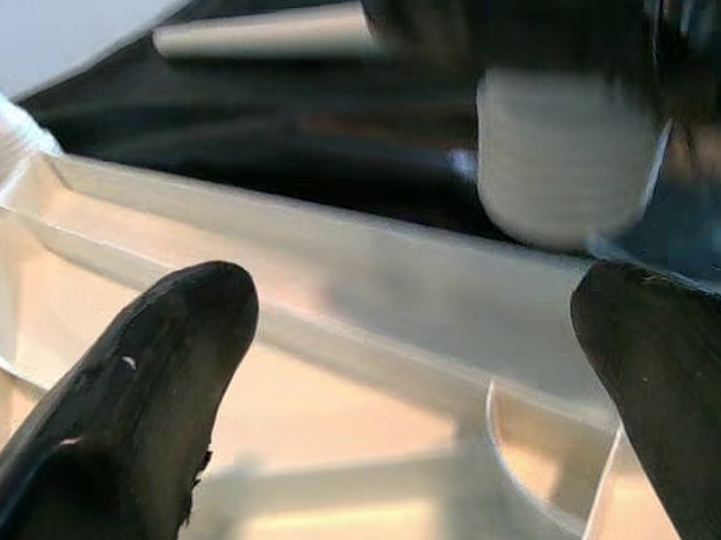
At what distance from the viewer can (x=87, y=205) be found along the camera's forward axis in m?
0.34

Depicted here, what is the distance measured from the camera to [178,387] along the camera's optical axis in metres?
0.07

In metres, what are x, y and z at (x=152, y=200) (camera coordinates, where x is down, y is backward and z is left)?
(-0.039, -0.305, 0.115)

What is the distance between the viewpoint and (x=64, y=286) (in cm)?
28.6

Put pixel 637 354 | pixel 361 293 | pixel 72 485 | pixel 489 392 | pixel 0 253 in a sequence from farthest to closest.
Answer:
pixel 0 253 > pixel 361 293 > pixel 489 392 > pixel 637 354 > pixel 72 485

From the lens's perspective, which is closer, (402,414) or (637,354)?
(637,354)

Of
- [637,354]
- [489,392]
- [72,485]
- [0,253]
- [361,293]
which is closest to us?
[72,485]

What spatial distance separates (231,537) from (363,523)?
4.2 centimetres

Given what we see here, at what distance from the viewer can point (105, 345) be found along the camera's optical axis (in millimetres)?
69

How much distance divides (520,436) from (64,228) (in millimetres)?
252

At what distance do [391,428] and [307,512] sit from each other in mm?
36

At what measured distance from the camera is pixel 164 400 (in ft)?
0.23

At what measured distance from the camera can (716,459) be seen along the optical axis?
0.213ft

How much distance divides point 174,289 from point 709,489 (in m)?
0.07

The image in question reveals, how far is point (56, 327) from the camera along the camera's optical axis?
10.30 inches

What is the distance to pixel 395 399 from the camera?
18.8cm

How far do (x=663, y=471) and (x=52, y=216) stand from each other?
0.35 metres

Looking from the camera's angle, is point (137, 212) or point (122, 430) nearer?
point (122, 430)

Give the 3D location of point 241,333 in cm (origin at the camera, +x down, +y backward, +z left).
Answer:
(1.1, -9.8, 2.1)

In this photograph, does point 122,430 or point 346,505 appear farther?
point 346,505

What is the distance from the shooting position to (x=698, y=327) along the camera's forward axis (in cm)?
6.8

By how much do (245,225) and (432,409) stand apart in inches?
5.34

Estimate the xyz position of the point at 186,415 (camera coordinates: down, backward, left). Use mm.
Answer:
(20, -75, 23)
